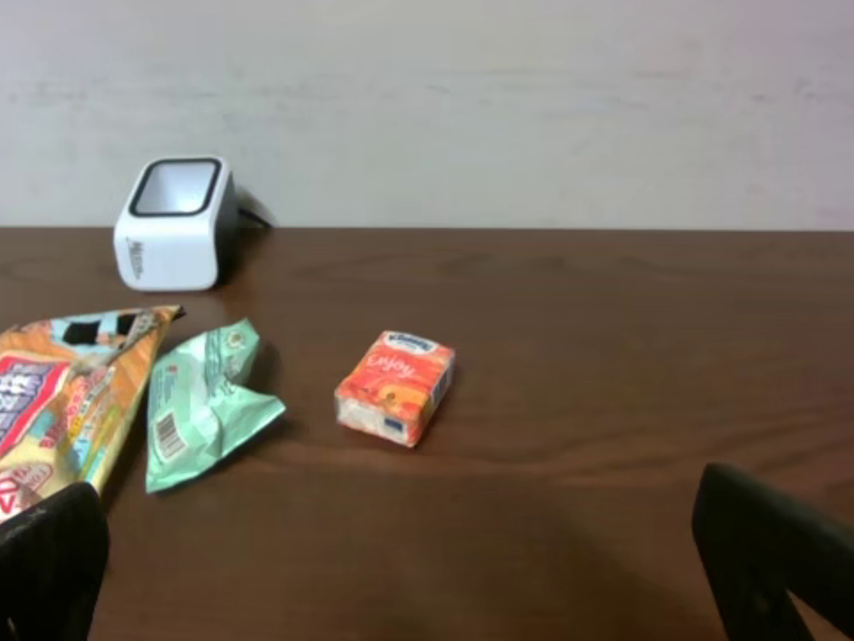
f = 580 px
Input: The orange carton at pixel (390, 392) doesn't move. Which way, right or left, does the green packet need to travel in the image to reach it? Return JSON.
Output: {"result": "right"}
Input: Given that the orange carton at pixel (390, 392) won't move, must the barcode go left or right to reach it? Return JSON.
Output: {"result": "right"}
